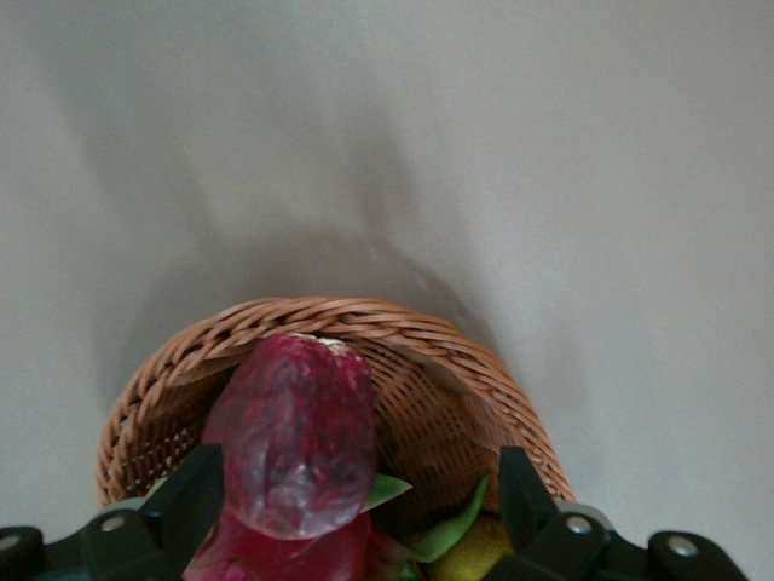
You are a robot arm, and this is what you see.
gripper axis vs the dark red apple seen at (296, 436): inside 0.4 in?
no
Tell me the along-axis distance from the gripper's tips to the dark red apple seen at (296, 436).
About 0.9 in along the axis.
